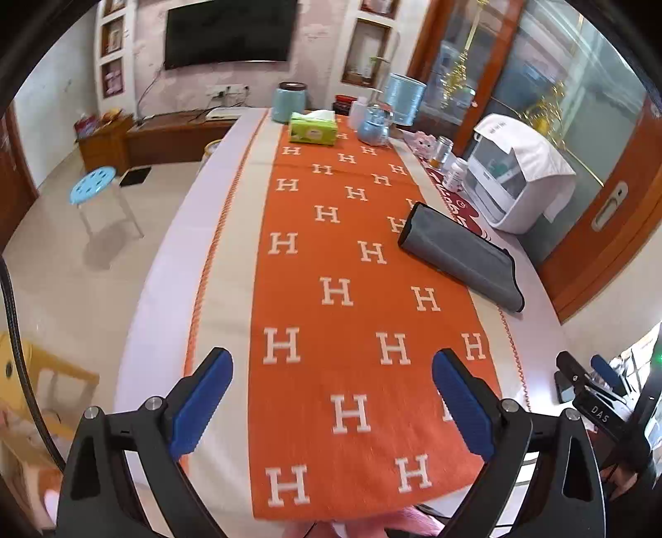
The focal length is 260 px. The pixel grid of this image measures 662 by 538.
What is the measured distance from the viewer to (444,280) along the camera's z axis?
1.414ft

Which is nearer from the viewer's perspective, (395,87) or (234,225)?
(234,225)

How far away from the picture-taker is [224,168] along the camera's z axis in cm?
51.5

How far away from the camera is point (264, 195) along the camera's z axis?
47.6cm

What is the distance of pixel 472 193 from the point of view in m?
0.675

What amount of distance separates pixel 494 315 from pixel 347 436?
1.144 feet

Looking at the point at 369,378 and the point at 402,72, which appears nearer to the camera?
the point at 369,378

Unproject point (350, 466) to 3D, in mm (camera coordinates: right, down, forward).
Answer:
(23, 210, 231)

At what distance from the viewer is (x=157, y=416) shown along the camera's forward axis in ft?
0.193

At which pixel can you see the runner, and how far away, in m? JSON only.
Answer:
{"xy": [352, 290], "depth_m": 0.378}

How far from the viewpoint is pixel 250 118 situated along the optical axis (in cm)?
73.2

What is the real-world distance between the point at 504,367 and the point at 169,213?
5.935 ft

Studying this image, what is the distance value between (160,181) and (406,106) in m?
1.823

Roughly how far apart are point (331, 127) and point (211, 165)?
341 millimetres

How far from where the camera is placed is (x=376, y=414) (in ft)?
0.899

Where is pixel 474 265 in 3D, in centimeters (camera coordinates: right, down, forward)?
(28.8, -2.9, 45.0)

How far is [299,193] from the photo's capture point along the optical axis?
0.497 metres

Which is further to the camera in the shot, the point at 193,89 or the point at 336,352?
the point at 193,89
